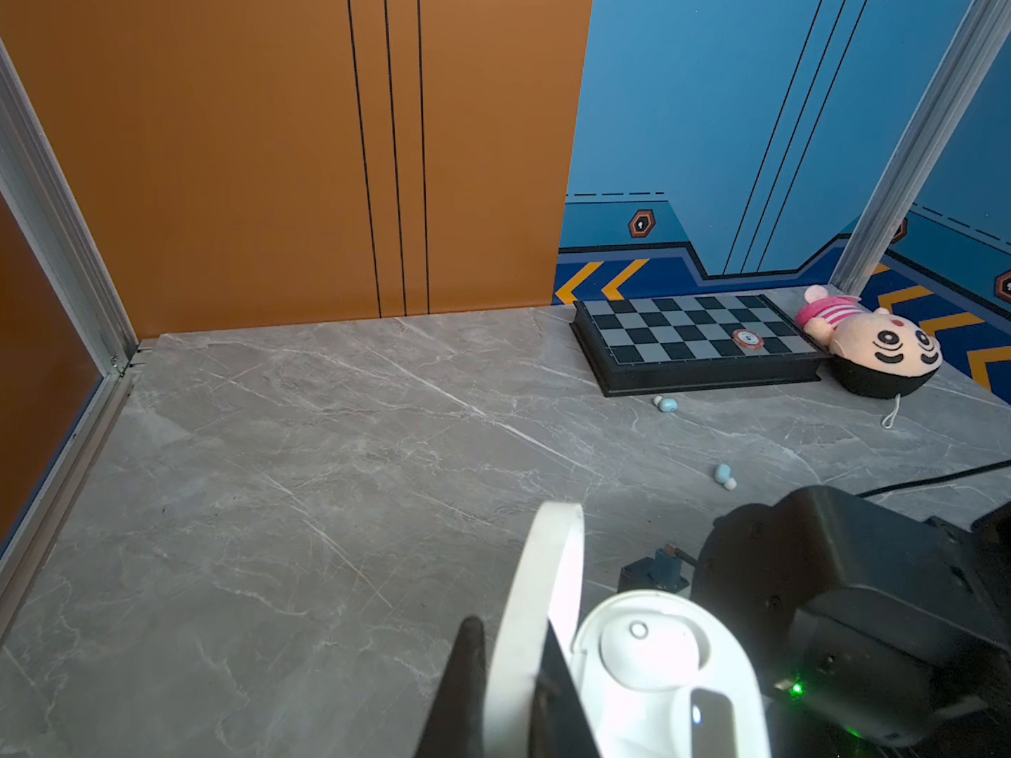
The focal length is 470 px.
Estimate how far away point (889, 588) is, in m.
0.131
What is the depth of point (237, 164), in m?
0.556
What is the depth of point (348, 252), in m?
0.650
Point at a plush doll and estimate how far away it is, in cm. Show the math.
Pixel: (890, 359)
Edge pixels: (849, 389), (881, 308)
Apparent size = sqrt((881 - 849)^2 + (389 - 308)^2) = 87 px
Actual size: about 10.7 cm
Distance from the camera = focal length * actual size / apparent size = 470 * 10.7 / 87 = 57.8 cm
